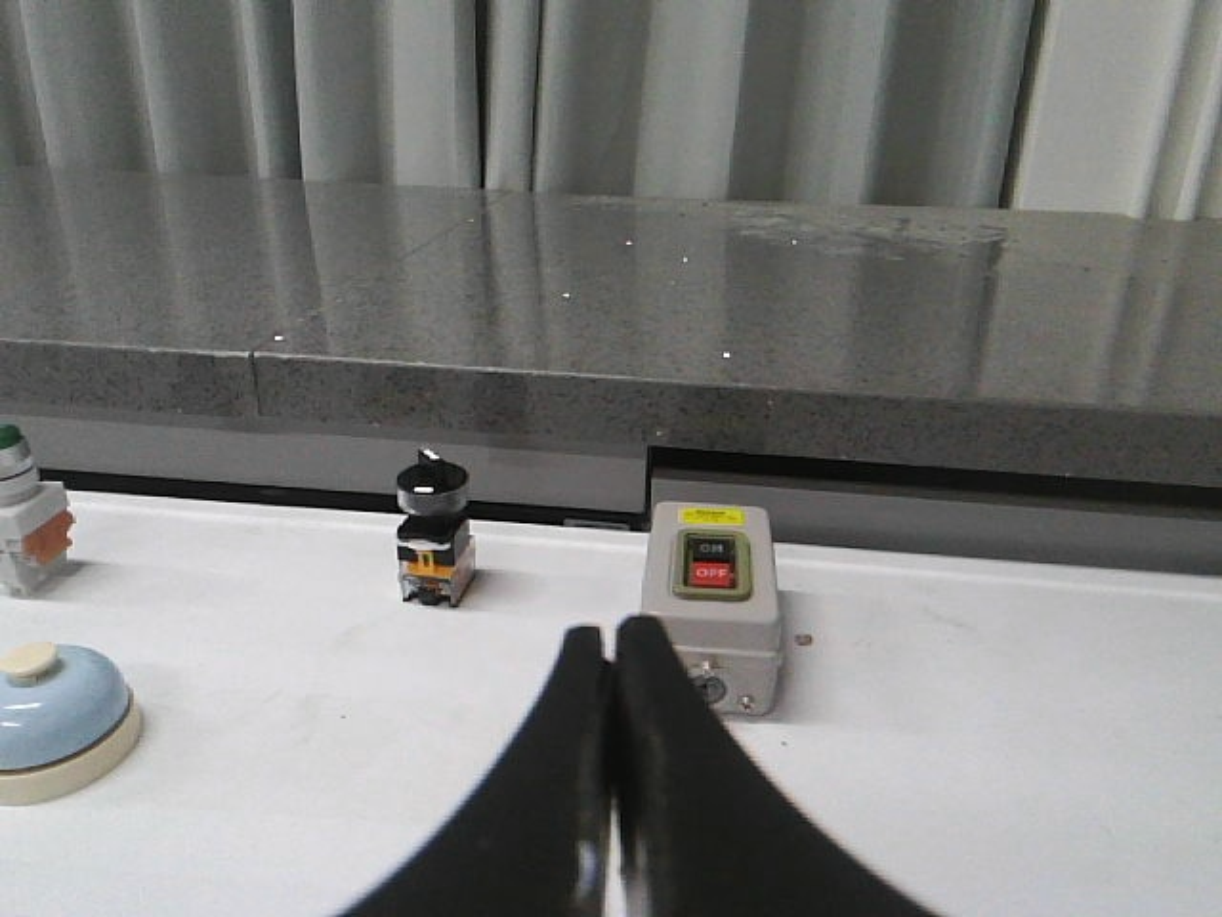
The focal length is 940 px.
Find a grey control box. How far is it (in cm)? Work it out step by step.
Location: (711, 568)
Edges: (642, 609), (778, 609)
Apparent size = 778 - 642 = 136 px
Real size ≈ 5.5 cm
Distance = focal length * real size / apparent size = 940 * 5.5 / 136 = 38.0 cm
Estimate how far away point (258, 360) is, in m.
0.519
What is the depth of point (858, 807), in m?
0.352
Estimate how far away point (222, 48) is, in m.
1.090
